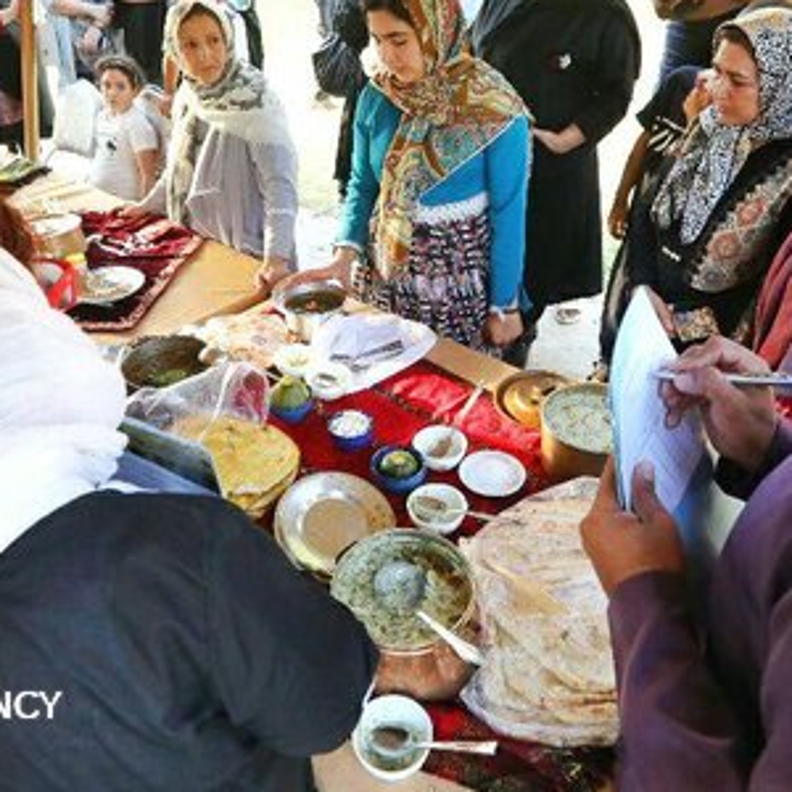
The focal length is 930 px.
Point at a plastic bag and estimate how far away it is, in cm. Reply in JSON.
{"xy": [207, 397], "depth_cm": 164.4}
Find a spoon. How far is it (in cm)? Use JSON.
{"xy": [410, 743], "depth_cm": 114.9}
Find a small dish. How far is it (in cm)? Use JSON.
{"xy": [328, 518], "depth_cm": 144.9}
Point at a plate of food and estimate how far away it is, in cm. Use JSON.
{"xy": [246, 458], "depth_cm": 152.4}
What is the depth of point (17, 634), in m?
0.929
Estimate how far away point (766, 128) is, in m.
1.890
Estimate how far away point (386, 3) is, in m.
2.129
